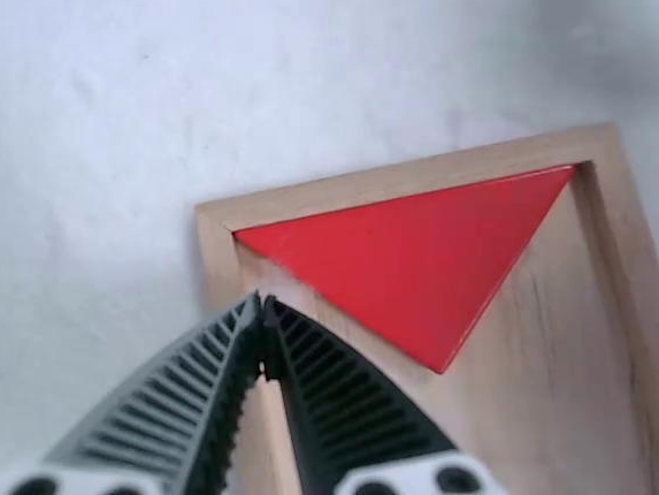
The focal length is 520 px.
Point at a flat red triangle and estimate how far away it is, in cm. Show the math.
Position in the image: (418, 265)
Edge pixels: (402, 197), (437, 372)
Apparent size = √((437 - 402)² + (372 - 197)²) = 178 px
Actual size ≈ 4.9 cm
Depth = focal length · actual size / apparent size = 520 · 4.9 / 178 = 14.3 cm
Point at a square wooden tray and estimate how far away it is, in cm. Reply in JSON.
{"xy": [383, 179], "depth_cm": 14.8}
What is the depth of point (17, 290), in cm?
15.8
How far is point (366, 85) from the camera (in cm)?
15.9
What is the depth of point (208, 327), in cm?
11.5
